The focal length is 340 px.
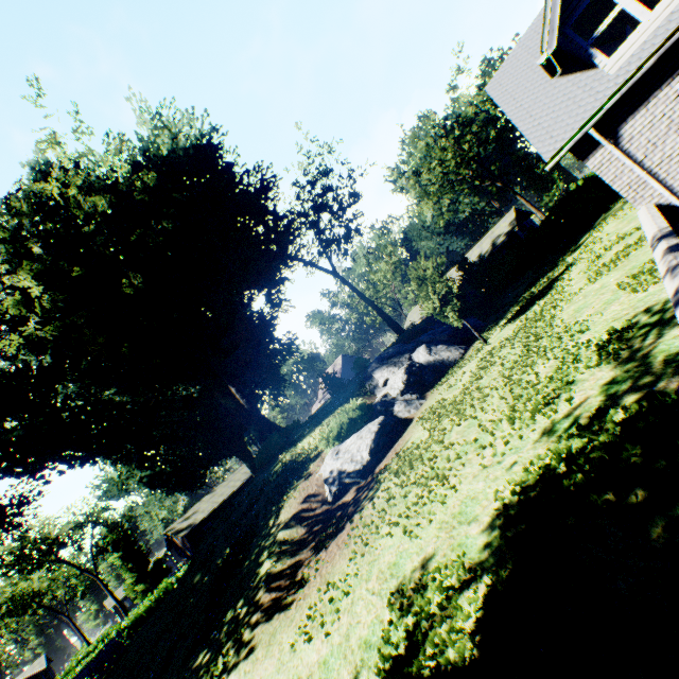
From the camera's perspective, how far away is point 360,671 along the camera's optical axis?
4.23 metres

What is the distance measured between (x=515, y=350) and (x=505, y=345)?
1.70m

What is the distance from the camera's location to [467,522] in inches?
195

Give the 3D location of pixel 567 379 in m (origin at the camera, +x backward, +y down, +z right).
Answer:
(-6.21, 0.73, 4.16)

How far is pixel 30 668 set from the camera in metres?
66.4

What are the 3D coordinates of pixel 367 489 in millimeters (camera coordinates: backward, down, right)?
(-10516, 4650, 871)

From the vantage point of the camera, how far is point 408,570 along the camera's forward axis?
510 centimetres

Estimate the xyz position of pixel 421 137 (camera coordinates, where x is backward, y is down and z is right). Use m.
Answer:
(-74.06, -44.09, 17.94)

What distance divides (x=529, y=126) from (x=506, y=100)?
8.48 ft

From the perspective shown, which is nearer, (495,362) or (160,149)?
(495,362)

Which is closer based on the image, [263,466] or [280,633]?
[280,633]

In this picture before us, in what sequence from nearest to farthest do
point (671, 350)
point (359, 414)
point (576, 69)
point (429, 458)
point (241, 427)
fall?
point (671, 350) < point (429, 458) < point (576, 69) < point (359, 414) < point (241, 427)

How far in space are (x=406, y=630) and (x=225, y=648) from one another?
6.80 meters

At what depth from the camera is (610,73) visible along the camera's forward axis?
8.56 meters

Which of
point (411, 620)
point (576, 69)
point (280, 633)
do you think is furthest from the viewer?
point (576, 69)

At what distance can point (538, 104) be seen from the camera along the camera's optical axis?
423 inches

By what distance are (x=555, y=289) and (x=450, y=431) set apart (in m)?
8.87

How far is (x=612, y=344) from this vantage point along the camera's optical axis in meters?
5.94

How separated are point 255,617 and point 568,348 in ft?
31.3

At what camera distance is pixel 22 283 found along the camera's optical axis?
18.0 meters

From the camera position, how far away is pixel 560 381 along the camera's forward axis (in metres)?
6.27

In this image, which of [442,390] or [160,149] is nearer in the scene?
[442,390]

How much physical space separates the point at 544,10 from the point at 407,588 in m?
12.8
